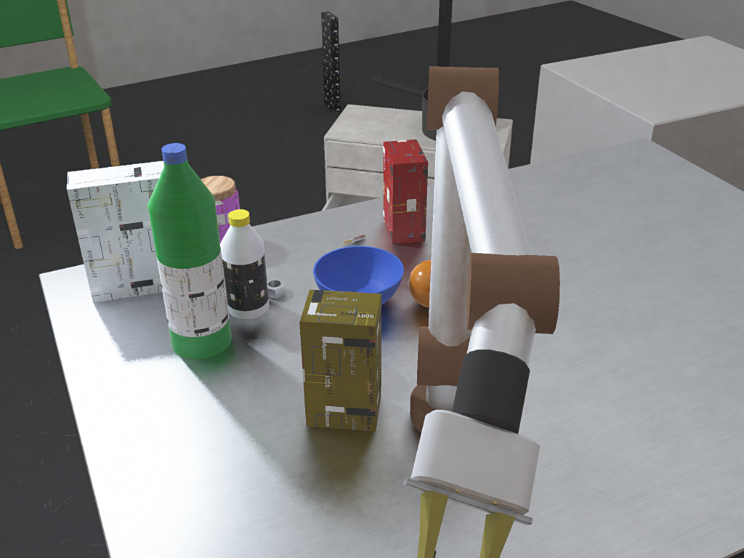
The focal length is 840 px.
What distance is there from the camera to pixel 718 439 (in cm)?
107.4

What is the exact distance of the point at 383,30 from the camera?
4880 mm

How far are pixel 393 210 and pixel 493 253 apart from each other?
66.4cm

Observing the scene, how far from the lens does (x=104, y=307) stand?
132.4 centimetres

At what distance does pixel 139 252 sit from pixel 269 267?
0.220 metres

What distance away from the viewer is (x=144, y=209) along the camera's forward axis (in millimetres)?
1273

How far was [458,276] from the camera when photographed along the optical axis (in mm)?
1004

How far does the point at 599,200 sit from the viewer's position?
5.296 feet

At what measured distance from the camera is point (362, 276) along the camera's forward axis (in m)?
1.372

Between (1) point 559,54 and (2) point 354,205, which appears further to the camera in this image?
(1) point 559,54

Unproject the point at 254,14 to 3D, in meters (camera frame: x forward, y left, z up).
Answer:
(4.426, 0.617, 1.388)

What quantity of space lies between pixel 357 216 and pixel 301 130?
2.283 meters

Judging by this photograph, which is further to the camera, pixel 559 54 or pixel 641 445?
pixel 559 54

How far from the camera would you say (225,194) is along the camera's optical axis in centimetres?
140.1

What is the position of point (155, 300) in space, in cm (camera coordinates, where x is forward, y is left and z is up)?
(134.0, 34.4, -3.4)

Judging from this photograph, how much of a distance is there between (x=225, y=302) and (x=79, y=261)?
71.79 inches

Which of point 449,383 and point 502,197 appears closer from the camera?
point 502,197

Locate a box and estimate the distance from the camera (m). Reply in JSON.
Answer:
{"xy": [341, 359], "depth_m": 1.029}
